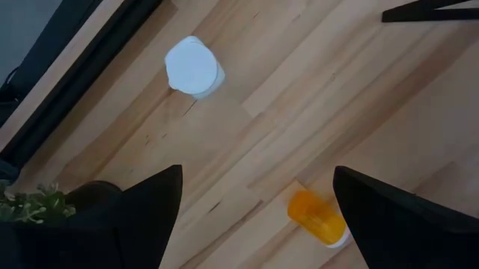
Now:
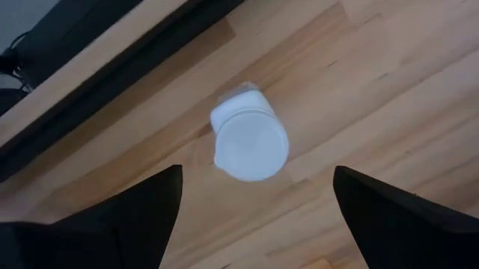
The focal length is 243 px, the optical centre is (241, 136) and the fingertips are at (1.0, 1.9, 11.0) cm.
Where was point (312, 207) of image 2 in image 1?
[273, 136]
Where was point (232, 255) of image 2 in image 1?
[220, 193]
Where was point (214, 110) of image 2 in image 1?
[167, 58]
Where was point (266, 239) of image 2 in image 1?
[244, 172]
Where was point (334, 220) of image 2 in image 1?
[293, 144]
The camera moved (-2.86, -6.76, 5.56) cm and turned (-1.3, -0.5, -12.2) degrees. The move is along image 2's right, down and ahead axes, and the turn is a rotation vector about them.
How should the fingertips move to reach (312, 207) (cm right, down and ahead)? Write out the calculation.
Same point in image 1: (273, 136)
Lens distortion: small
Corrected for the turn = (273, 136) rotated by (1.3, 0.5, 12.2) degrees = (275, 138)
Disparity in y = 138 - 207 = -69 px
Pixels from centre = 138 - 136 = 2 px
Depth = (focal length * move down - pixels from centre * move ahead) / disparity = (243 * (-6.76) - 2 * 5.56) / (-69) = (-1642.68 - 11.12) / (-69) = -1653.8 / (-69) = 24.0 cm
Right of the camera = (x - centre x) * depth / focal length = (312 - 241) * 24.0 / 243 = 7.0 cm
Down from the camera = (y - centre y) * depth / focal length = (207 - 136) * 24.0 / 243 = 7.0 cm
Offset = (right, down, depth) - fingertips = (7.0, 7.0, 24.0) - (1.0, 1.9, 11.0) = (6.0, 5.1, 13.0) cm
Between the fingers? no
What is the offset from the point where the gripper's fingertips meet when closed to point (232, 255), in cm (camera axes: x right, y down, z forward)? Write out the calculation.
Same point in image 1: (220, 193)
Lens distortion: small
Corrected for the turn = (220, 193) rotated by (1.3, 0.5, 12.2) degrees = (211, 182)
Disparity in y = 182 - 255 = -73 px
Pixels from centre = 182 - 136 = 46 px
Depth = (focal length * move down - pixels from centre * move ahead) / disparity = (243 * (-6.76) - 46 * 5.56) / (-73) = (-1642.68 - 255.76) / (-73) = -1898.44 / (-73) = 26.0 cm
Right of the camera ≈ -0.9 cm
Down from the camera ≈ 12.9 cm
Offset = (right, down, depth) - fingertips = (-0.9, 12.9, 26.0) - (1.0, 1.9, 11.0) = (-1.9, 11.0, 15.0) cm
Between the fingers? no
